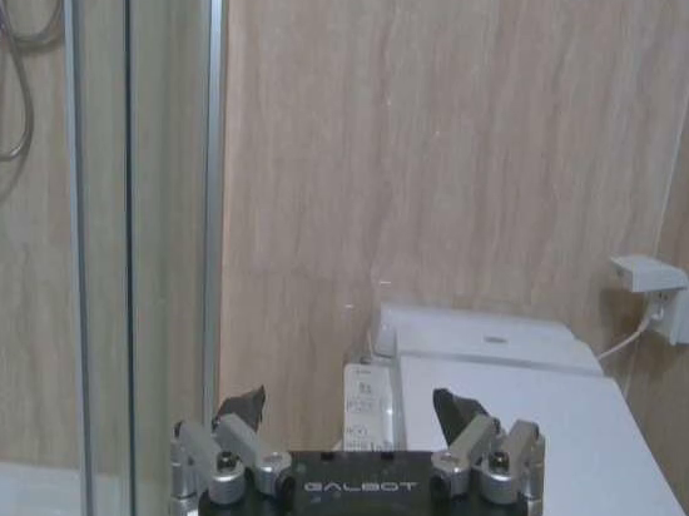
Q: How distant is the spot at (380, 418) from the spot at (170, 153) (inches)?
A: 21.6
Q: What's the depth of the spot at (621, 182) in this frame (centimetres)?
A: 98.9
